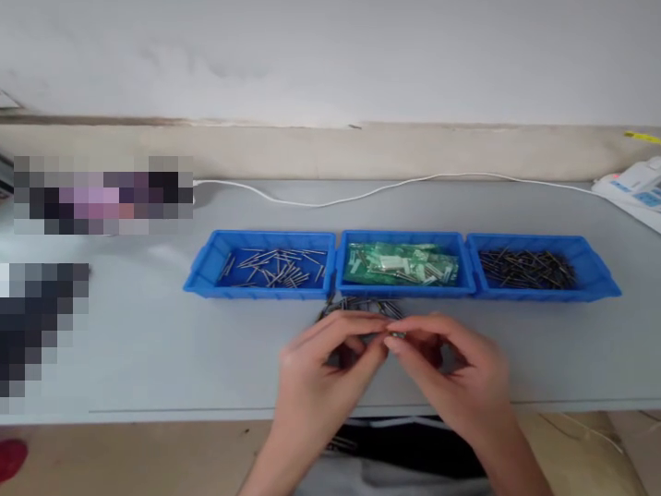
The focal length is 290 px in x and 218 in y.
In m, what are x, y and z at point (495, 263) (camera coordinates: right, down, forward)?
(0.209, 0.027, 0.349)

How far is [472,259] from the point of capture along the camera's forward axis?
0.313 meters

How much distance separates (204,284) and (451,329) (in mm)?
262

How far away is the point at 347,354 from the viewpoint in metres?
0.297

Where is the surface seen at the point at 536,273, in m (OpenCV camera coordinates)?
(0.255, 0.044, 0.336)

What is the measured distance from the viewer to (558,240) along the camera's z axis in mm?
328

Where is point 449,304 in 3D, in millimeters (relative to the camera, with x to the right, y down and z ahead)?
(140, 87, 340)

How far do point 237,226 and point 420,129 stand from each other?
34.0cm

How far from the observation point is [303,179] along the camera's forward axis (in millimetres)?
496

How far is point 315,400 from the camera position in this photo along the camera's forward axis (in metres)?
0.240

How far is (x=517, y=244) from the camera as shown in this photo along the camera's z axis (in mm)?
341

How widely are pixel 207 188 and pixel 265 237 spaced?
15.7cm

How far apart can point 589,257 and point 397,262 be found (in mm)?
226

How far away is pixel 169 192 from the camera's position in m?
0.456

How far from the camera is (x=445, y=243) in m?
0.351

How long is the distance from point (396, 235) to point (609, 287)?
24.1cm

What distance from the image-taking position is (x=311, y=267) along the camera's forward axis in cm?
37.3

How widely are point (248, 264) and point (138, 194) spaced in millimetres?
207
